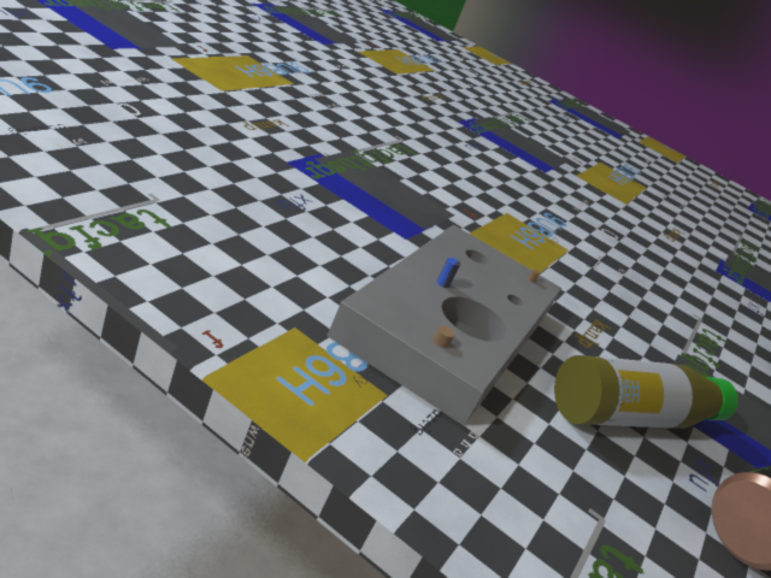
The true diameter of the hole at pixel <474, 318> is 4.6 centimetres.
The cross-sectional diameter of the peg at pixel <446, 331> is 1.1 centimetres.
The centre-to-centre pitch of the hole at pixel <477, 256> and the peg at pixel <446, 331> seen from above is 13.5 centimetres.
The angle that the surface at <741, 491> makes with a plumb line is 0 degrees.
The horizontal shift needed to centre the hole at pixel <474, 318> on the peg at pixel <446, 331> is 4.7 centimetres.
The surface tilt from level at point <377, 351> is 90 degrees.
